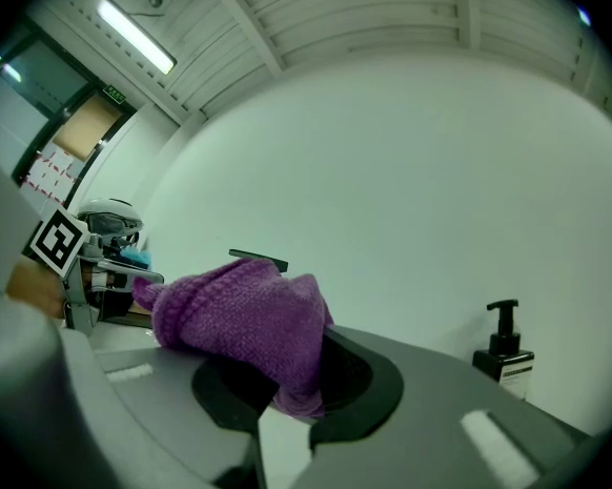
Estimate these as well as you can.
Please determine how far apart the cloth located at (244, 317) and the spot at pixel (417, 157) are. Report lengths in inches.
Approximately 16.4 in.
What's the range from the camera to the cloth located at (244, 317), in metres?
Maybe 0.062 m.
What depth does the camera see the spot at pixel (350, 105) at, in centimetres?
44.9 cm or so.
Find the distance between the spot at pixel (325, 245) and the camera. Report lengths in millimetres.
About 297 mm.
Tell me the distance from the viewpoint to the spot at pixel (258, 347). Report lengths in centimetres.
Approximately 6.1 cm.
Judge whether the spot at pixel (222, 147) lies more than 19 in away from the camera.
yes
